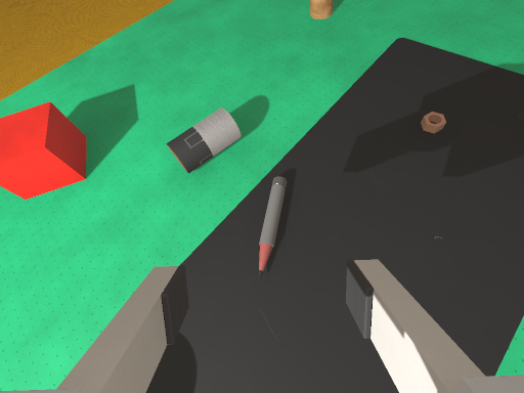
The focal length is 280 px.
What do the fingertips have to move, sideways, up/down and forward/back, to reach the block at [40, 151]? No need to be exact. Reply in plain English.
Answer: Move 192 mm to the left, 45 mm up and 138 mm forward.
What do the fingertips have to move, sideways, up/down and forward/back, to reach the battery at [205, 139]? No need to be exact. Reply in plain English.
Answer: Move 52 mm to the left, 56 mm up and 146 mm forward.
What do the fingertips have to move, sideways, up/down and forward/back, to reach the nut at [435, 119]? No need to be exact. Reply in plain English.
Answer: Move 154 mm to the right, 73 mm up and 154 mm forward.
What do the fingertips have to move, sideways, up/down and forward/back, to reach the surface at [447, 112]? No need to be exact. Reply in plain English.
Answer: Move 169 mm to the right, 80 mm up and 163 mm forward.
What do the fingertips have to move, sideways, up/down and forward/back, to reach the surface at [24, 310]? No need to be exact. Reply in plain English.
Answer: Move 193 mm to the left, 78 mm down and 93 mm forward.
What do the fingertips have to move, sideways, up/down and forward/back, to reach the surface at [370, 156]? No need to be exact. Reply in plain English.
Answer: Move 94 mm to the right, 42 mm up and 143 mm forward.
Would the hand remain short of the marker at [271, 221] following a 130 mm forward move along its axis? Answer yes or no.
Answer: No
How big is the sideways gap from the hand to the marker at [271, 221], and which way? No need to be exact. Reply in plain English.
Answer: For the marker at [271, 221]: 6 mm to the right.
